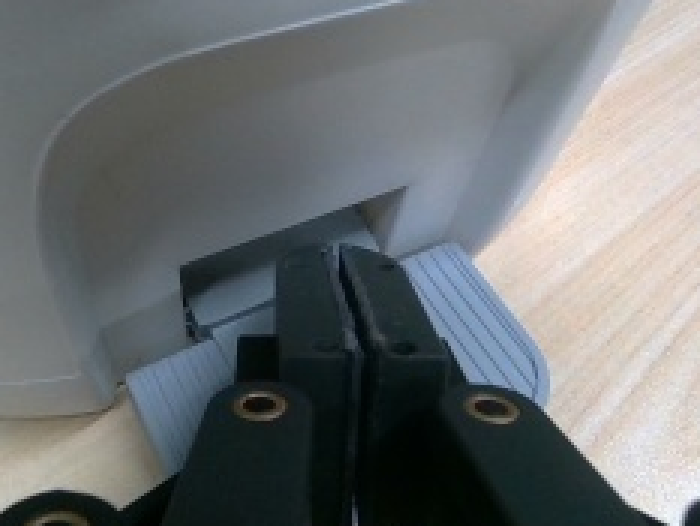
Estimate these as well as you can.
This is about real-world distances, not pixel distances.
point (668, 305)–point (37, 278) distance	12.6 centimeters
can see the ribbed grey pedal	true
